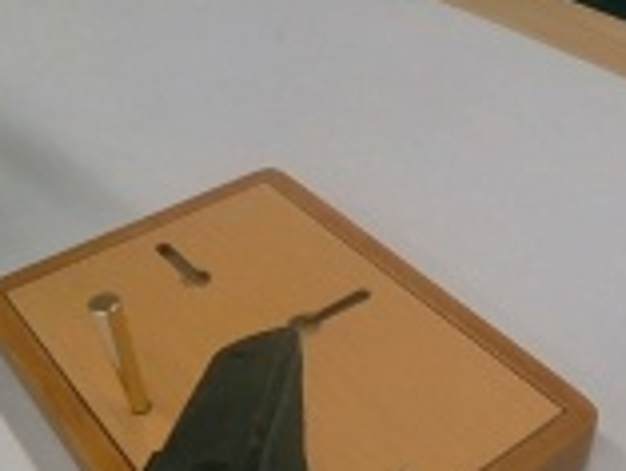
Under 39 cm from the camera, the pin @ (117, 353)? yes
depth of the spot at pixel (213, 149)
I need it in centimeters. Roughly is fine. It's about 40 cm away.
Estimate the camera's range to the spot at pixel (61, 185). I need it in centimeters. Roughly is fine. About 39 cm.
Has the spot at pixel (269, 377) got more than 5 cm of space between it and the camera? yes
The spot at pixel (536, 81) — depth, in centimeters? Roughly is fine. Maybe 43 cm.
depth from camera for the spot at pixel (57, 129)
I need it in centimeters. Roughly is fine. Close to 43 cm.
